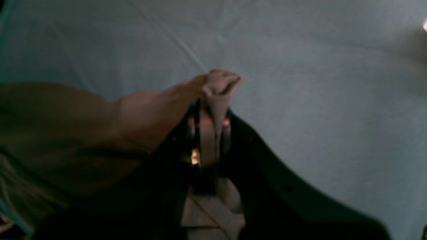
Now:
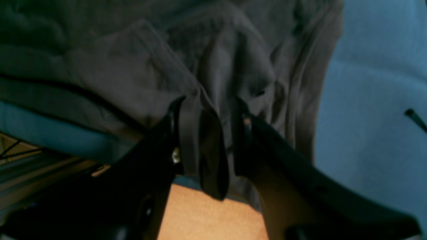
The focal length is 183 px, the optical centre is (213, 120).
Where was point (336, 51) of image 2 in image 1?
out of view
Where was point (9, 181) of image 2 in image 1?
out of view
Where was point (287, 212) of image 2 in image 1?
on the gripper
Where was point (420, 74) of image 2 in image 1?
out of view
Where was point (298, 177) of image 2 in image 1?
on the gripper
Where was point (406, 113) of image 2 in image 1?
out of view
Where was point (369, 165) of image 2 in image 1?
out of view
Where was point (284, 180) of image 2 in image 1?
on the gripper
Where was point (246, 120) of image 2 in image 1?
on the gripper
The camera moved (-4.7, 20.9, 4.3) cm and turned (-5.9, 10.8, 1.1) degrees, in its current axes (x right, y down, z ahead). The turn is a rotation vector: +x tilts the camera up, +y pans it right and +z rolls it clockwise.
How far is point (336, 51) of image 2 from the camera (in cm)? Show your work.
Match in image 1: out of view, so can't triangulate
Estimated depth ~ 17.7 cm
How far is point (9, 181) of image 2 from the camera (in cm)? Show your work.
Match in image 1: out of view, so can't triangulate
Estimated depth ~ 26.9 cm
